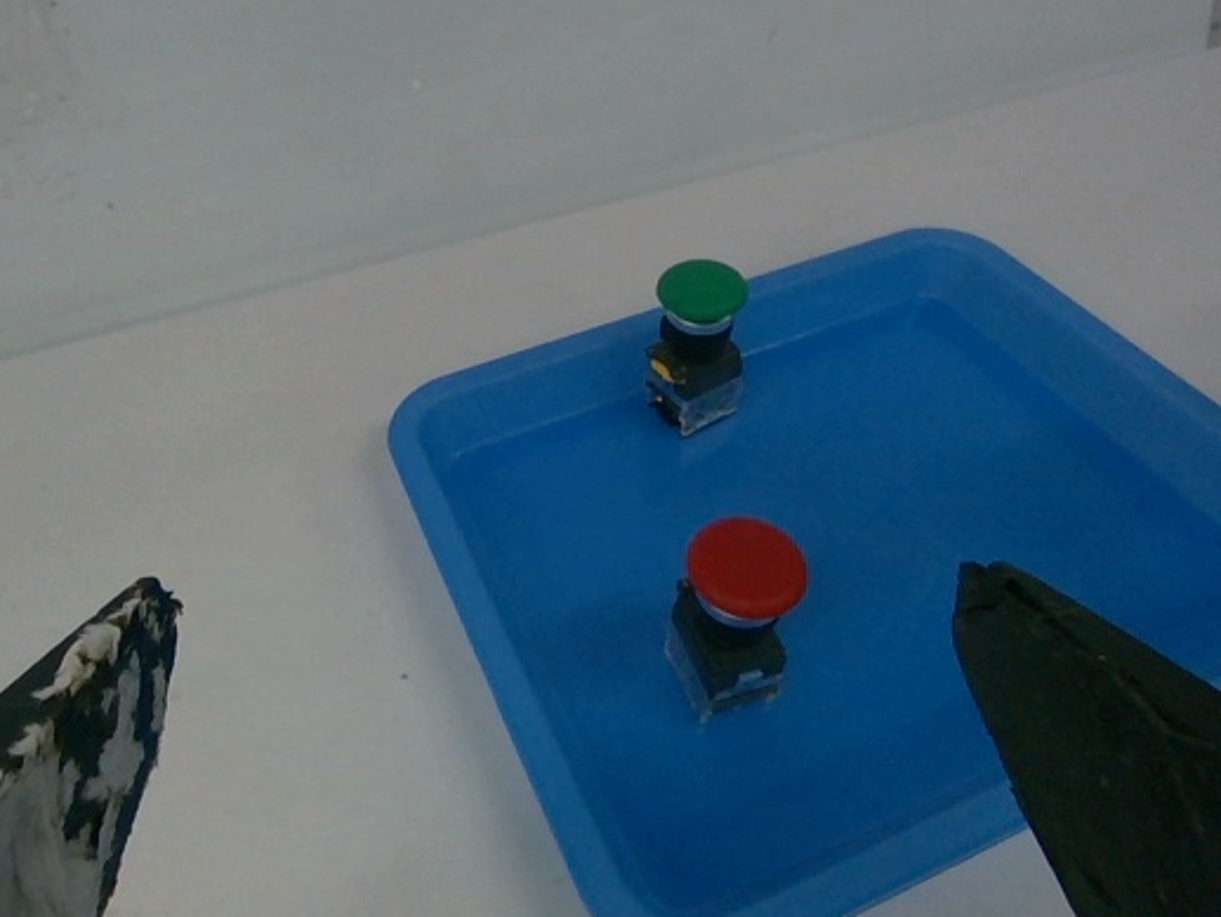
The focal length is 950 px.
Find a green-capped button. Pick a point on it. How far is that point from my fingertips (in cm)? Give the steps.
Where the fingertips would meet: at (570, 607), depth ≈ 10.0 cm
Green-capped button: at (698, 293), depth ≈ 39.6 cm
Ahead = object depth - fingertip depth = 39.6 - 10.0 = 29.6 cm
Right of the fingertips ≈ 7.9 cm
Down from the fingertips ≈ -6.4 cm
Distance = √(ahead² + right² + down²) = √(29.6² + 7.9² + (-6.4)²) = 31.3 cm
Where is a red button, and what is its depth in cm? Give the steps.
Location: (746, 569)
Edges: (694, 541), (801, 595)
Size in the image = √((801 - 694)² + (595 - 541)²) = 120 px
Real size ≈ 3.6 cm
Depth = focal length × real size / size in the image = 950 × 3.6 / 120 = 28.5 cm
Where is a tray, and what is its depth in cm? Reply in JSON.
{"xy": [941, 416], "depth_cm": 43.7}
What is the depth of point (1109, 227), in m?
0.533
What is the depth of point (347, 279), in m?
0.552
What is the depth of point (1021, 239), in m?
0.531
